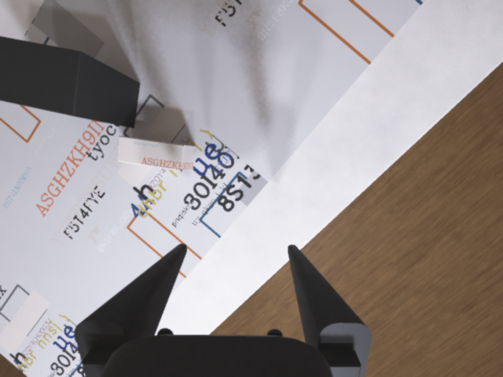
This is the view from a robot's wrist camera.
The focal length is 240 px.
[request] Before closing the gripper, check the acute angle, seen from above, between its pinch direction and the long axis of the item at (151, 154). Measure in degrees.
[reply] about 8°
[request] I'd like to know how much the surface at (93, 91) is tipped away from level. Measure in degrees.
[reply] about 90°
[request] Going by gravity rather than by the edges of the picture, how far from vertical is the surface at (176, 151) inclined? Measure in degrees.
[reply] about 90°
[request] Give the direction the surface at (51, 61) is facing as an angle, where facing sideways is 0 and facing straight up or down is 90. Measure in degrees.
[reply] about 90°
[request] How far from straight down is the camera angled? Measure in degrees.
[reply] about 10°
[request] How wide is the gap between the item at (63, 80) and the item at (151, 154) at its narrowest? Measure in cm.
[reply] about 0.9 cm
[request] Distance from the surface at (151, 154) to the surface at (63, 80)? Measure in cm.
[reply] about 7.2 cm
